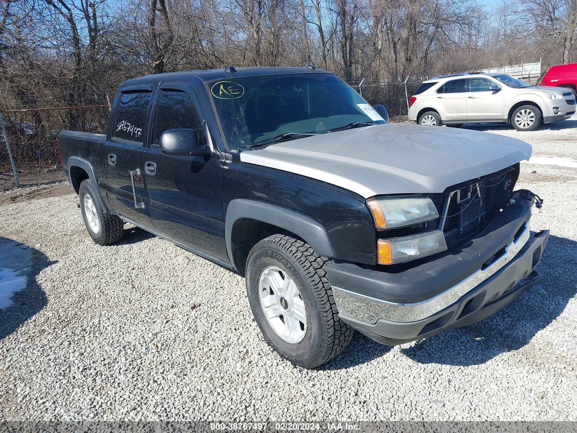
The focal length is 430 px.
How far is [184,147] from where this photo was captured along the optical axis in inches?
122

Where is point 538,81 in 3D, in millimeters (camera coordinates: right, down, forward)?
(13392, -7232, 23188)

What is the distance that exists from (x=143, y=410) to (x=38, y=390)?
84 centimetres

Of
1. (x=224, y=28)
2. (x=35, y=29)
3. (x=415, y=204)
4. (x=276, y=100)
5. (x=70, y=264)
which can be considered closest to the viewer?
(x=415, y=204)

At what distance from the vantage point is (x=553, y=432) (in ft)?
7.53

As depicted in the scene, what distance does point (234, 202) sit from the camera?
3.06m

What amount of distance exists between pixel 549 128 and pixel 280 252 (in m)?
13.2

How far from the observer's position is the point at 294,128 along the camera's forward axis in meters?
3.49

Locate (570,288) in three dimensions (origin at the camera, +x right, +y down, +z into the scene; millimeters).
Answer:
(2377, 607, 3654)

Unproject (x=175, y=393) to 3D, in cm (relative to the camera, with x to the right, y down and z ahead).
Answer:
(-73, 115, 281)

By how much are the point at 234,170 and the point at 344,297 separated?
1.22 meters

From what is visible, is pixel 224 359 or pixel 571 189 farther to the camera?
pixel 571 189

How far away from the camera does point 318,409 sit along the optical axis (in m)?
2.60

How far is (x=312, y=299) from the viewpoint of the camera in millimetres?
2611

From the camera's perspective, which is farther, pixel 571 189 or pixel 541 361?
pixel 571 189

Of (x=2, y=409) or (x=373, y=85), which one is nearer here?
(x=2, y=409)

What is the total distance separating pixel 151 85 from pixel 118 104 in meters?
0.79

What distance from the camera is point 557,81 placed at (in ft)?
57.7

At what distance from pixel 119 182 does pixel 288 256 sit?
8.62 ft

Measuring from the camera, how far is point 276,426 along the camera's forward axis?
2504mm

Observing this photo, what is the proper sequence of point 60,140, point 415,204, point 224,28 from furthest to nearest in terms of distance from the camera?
point 224,28 > point 60,140 > point 415,204

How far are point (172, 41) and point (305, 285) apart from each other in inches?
550

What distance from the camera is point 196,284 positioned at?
4.30m
